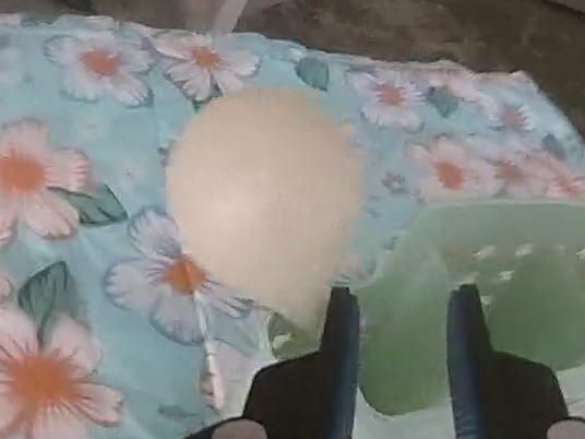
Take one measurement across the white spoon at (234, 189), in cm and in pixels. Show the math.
True size ≈ 5.3 cm
Edge pixels: (167, 163), (353, 235)
Apparent size = √((353 − 167)² + (235 − 163)²) = 199 px
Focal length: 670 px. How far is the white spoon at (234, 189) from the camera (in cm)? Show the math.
Distance = focal length × true size ÷ apparent size = 670 × 5.3 ÷ 199 = 17.8 cm
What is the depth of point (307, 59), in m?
0.436
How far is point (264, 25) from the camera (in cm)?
123.5
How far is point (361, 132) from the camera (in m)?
0.410
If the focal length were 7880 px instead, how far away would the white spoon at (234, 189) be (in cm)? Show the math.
Distance = focal length × true size ÷ apparent size = 7880 × 5.3 ÷ 199 = 209.9 cm
